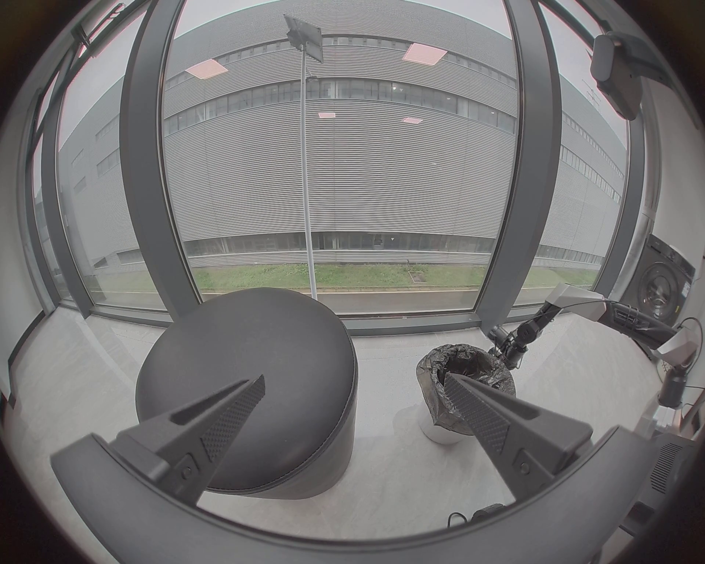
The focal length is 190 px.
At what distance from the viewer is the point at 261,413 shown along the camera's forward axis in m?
0.149

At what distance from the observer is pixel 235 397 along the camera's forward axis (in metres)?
0.069

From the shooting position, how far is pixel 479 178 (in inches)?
23.52

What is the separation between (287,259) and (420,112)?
0.734m

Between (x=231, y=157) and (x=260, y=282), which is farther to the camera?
(x=260, y=282)

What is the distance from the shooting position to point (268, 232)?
67.7 centimetres

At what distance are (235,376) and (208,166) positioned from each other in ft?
2.470

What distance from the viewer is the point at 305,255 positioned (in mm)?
766

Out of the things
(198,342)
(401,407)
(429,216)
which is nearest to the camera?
(198,342)

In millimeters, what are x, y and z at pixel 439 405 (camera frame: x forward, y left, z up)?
(360, -195, -276)

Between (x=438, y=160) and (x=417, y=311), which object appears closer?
(x=438, y=160)

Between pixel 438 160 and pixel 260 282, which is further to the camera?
pixel 260 282

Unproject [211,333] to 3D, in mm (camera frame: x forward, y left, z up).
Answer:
(227, 200, -72)

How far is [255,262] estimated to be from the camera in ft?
2.417

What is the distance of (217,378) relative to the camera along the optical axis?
17.3 cm

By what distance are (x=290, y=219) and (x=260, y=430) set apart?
0.657m

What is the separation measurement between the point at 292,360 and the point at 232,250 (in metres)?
0.689

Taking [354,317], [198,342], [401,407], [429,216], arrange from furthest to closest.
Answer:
1. [354,317]
2. [429,216]
3. [401,407]
4. [198,342]

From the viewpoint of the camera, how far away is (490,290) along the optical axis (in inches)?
31.13

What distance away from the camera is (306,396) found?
0.173 m

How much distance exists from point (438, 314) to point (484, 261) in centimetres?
33.9

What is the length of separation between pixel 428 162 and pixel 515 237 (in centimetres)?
46.4

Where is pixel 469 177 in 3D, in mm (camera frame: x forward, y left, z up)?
(597, -445, 403)
